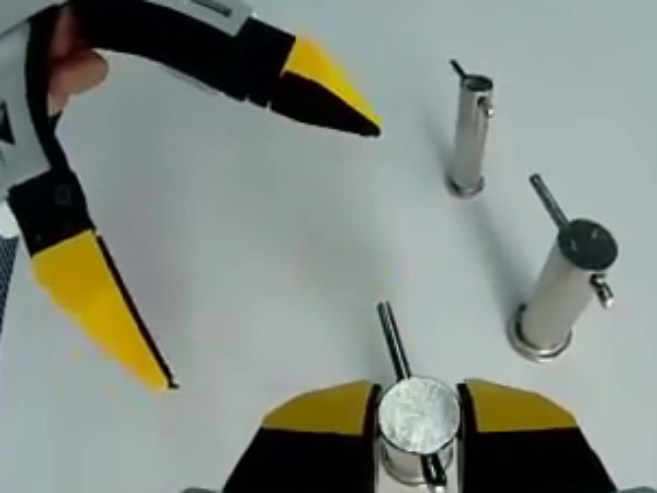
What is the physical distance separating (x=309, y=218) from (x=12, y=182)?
0.14 m

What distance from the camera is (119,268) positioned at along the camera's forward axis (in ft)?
0.72

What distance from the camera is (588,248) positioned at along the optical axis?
11.9cm

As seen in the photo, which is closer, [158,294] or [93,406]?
[93,406]

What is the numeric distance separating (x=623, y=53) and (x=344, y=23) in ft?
0.72

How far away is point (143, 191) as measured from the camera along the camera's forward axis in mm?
249

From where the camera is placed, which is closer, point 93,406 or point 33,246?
point 33,246

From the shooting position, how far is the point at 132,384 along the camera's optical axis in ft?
0.60

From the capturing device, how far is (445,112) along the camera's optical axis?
10.02 inches

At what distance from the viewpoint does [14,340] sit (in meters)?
0.20

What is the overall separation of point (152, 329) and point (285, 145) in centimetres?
12.4

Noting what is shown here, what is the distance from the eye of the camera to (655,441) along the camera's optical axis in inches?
5.32

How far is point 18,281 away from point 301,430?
8.53 inches

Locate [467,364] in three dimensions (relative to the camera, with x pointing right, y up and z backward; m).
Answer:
(0.052, -0.047, -0.171)

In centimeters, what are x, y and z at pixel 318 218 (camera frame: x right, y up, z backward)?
(-0.5, 1.3, -22.2)

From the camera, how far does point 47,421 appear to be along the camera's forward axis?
0.575ft

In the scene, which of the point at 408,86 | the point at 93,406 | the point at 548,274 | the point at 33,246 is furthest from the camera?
the point at 408,86

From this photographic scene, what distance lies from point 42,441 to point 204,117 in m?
0.21

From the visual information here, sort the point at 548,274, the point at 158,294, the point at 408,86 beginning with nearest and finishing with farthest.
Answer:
the point at 548,274, the point at 158,294, the point at 408,86

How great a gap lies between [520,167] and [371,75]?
0.388 feet

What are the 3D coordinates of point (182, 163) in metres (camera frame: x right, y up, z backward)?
(-0.085, 0.046, -0.258)

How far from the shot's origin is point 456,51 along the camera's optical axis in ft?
0.96

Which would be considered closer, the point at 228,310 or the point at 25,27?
the point at 25,27
